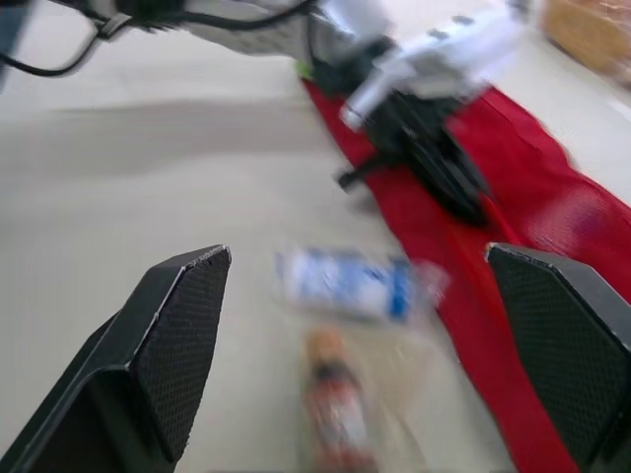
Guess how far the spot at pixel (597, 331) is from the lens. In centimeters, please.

6.1 centimeters from the camera.

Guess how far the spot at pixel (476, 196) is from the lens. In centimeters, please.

25.4 centimeters from the camera.

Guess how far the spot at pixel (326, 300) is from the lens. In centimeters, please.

21.5 centimeters from the camera.

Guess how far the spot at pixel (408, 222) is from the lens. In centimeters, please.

25.8 centimeters from the camera.

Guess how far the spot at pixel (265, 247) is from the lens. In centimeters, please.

23.6 centimeters from the camera.

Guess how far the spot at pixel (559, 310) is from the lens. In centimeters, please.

7.1 centimeters from the camera.

